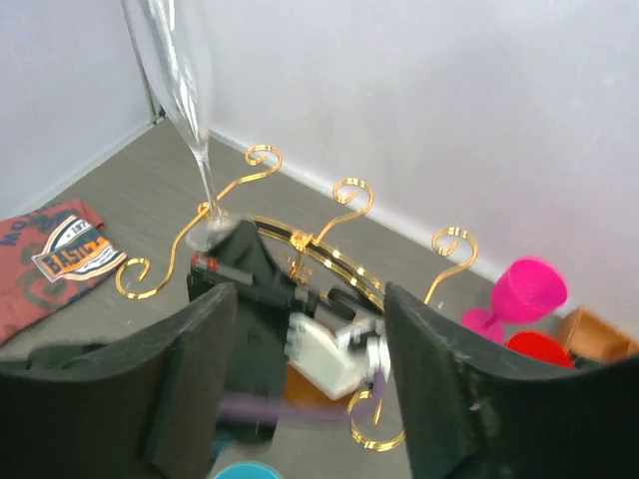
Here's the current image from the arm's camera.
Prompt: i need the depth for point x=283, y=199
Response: 30.9 inches

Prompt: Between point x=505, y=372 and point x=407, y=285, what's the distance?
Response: 25.8 inches

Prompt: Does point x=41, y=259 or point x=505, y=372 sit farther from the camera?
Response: point x=41, y=259

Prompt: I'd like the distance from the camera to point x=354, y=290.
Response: 15.2 inches

